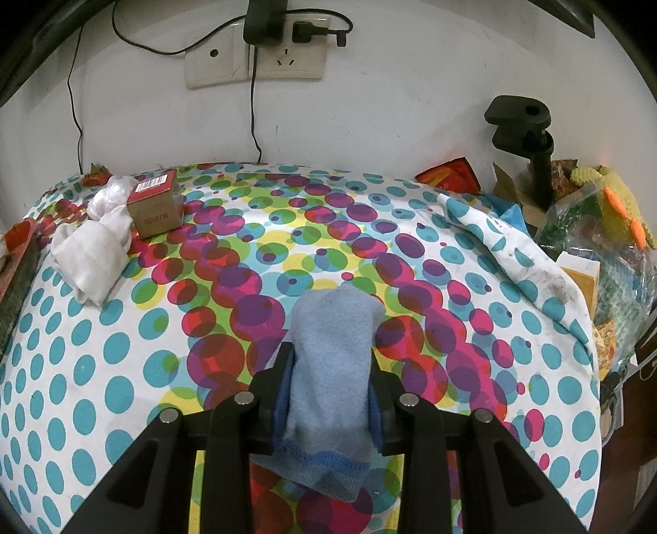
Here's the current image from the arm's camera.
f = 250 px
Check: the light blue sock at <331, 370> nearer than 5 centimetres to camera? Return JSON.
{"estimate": false}

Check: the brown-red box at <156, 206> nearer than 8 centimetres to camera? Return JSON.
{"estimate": false}

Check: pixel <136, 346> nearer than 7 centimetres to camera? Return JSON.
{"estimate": false}

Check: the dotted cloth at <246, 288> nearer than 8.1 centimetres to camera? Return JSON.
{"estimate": false}

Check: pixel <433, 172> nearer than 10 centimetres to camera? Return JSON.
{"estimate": false}

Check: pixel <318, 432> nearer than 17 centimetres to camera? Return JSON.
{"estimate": true}

